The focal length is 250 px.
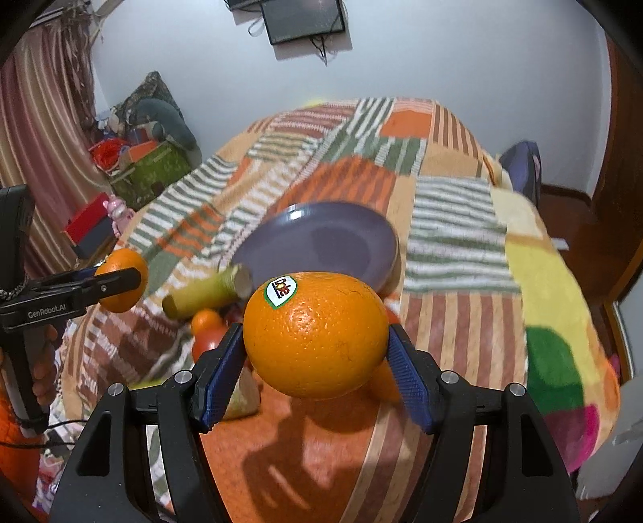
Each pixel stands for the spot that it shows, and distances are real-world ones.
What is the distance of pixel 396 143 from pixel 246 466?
0.53 metres

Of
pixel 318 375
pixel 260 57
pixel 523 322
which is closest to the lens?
pixel 318 375

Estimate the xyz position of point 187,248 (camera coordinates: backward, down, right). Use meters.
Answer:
(-0.352, -0.029, -0.199)

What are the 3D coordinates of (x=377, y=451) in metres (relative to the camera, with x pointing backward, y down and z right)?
(-0.124, 0.119, 0.041)

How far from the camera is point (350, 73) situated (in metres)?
1.00

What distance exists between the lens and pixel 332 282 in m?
0.10

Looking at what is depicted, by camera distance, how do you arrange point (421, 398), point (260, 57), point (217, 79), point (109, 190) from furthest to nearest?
1. point (109, 190)
2. point (217, 79)
3. point (260, 57)
4. point (421, 398)

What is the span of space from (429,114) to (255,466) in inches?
29.33

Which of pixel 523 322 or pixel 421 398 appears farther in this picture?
pixel 523 322

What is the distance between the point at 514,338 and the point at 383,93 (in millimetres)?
1345

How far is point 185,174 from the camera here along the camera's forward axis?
1519 mm

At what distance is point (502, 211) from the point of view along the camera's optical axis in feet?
0.93

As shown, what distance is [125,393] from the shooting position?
0.183 ft

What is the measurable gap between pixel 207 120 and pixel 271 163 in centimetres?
123.9

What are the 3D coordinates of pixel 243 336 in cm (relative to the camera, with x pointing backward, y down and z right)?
(-10.0, 2.9, -3.0)

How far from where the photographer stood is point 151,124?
3.771 feet

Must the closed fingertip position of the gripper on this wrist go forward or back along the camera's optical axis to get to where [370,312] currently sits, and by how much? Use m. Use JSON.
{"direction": "back", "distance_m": 0.034}

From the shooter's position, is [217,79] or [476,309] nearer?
[476,309]

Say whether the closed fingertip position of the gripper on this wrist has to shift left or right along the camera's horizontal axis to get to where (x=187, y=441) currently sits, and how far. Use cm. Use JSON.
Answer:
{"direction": "left", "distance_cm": 3.3}

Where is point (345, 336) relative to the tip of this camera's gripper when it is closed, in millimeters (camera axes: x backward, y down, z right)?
(43, -11, 10)

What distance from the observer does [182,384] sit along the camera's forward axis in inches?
2.58

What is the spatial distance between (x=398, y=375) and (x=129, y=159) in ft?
5.41

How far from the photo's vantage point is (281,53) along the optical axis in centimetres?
96.0

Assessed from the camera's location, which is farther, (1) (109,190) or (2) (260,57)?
(1) (109,190)

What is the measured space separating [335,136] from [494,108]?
121.0 cm

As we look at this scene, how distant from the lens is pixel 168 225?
1.350 feet

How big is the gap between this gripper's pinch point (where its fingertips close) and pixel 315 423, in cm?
7.5
